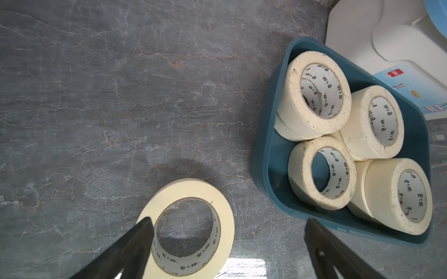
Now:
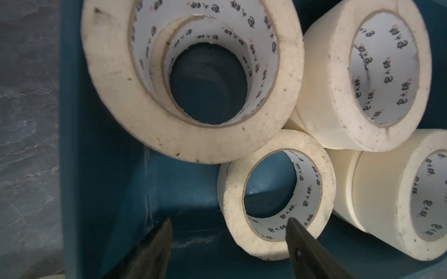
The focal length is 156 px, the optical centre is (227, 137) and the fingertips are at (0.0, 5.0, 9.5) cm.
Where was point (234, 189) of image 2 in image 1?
[308, 158]
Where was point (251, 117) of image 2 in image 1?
[331, 118]
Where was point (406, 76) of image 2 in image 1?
[392, 128]
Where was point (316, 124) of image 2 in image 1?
[350, 136]
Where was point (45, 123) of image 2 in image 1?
[221, 102]
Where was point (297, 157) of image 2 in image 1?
[334, 158]
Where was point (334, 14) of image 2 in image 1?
[362, 92]
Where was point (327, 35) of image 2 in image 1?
[359, 99]
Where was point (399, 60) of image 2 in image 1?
[388, 120]
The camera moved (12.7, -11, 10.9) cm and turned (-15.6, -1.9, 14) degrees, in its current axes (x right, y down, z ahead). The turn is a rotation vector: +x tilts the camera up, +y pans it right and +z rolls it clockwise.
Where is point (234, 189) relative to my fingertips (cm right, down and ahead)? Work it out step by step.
In image 1: (308, 158)
Lens distortion: small
Corrected for the turn = (308, 158) rotated by (15.6, 1.9, -14) degrees = (314, 94)
Parallax in y = 94 - 189 = -95 px
Pixels from centre = 94 - 137 = -43 px
Depth = (focal length * move down - pixels from centre * move ahead) / parallax = (156 * (-11) - (-43) * 10.9) / (-95) = (-1716 - (-468.7)) / (-95) = -1247.3 / (-95) = 13.1 cm
Right of the camera: about 0.6 cm
Down from the camera: about 4.1 cm
Offset = (right, down, depth) - fingertips = (0.6, 4.1, 13.1) - (0.0, 5.0, 9.5) = (0.6, -0.9, 3.6) cm
If I closed now, would that point be between the fingertips? no
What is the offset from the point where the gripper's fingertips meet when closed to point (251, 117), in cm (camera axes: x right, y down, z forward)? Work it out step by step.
In image 1: (331, 118)
Lens distortion: small
Corrected for the turn = (331, 118) rotated by (15.6, 1.9, -14) degrees = (335, 42)
Parallax in x = 335 - 251 = 84 px
Pixels from centre = 335 - 227 = 108 px
Depth = (focal length * move right - pixels from centre * move ahead) / parallax = (156 * 12.7 - 108 * 10.9) / 84 = (1981.2 - 1177.2) / 84 = 804 / 84 = 9.6 cm
Right of the camera = (x - centre x) * depth / focal length = (251 - 227) * 9.6 / 156 = 1.5 cm
Down from the camera = (y - centre y) * depth / focal length = (117 - 137) * 9.6 / 156 = -1.2 cm
Offset = (right, down, depth) - fingertips = (1.5, -1.2, 9.6) - (0.0, 5.0, 9.5) = (1.5, -6.2, 0.1) cm
If I closed now, would that point be between the fingertips? no
